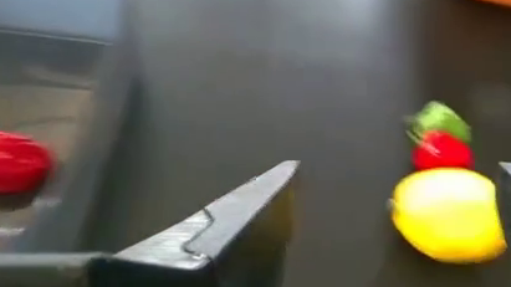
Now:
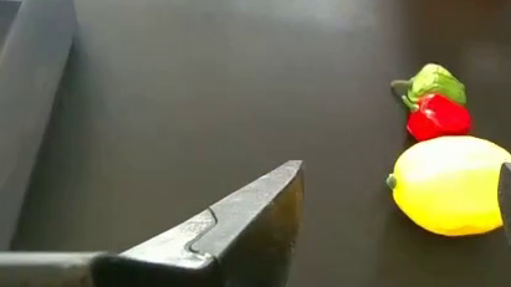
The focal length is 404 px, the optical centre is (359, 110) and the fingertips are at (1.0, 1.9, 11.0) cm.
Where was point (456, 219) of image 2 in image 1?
[453, 244]
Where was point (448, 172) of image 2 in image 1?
[443, 200]
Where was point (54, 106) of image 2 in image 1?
[118, 129]
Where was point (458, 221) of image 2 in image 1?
[454, 246]
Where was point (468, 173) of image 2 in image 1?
[464, 202]
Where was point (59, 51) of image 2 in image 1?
[128, 86]
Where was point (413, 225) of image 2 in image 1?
[413, 250]
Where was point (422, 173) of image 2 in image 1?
[420, 198]
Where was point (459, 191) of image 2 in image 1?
[456, 218]
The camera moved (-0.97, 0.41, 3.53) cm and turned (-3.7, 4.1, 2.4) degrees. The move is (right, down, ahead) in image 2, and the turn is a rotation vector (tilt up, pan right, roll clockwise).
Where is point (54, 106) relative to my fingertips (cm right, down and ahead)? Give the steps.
Match in image 1: (118, 129)
Lens distortion: small, but the parallax is too slight for a reliable depth
Depth by eye ≈ 19.3 cm
Right of the camera ≈ -14.8 cm
Down from the camera ≈ -0.2 cm
Offset = (right, down, depth) - fingertips = (-14.8, -0.2, 19.3) - (1.0, 1.9, 11.0) = (-15.8, -2.1, 8.3) cm
If I closed now, would that point be between the fingertips? no
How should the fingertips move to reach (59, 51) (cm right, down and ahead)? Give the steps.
Match in image 1: (128, 86)
Lens distortion: small, but the parallax is too slight for a reliable depth
Depth by eye ≈ 19.4 cm
Right of the camera ≈ -14.6 cm
Down from the camera ≈ -2.9 cm
Offset = (right, down, depth) - fingertips = (-14.6, -2.9, 19.4) - (1.0, 1.9, 11.0) = (-15.6, -4.8, 8.4) cm
If I closed now, would that point be between the fingertips? no
